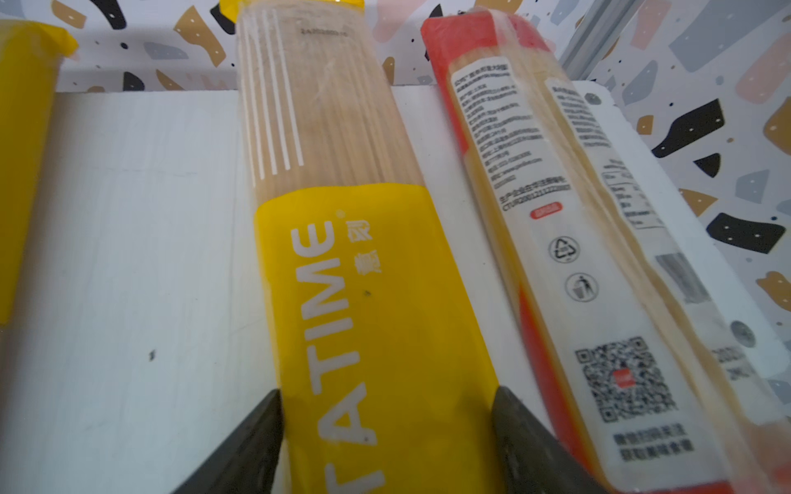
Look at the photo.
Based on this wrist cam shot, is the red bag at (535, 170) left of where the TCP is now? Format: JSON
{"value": false}
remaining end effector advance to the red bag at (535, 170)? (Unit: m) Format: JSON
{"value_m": 0.070}
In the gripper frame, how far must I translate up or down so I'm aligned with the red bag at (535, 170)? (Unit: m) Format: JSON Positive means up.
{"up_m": 0.059}
